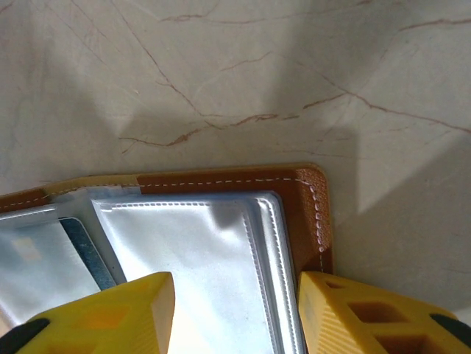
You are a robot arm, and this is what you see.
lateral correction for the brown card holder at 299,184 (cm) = right 1.6
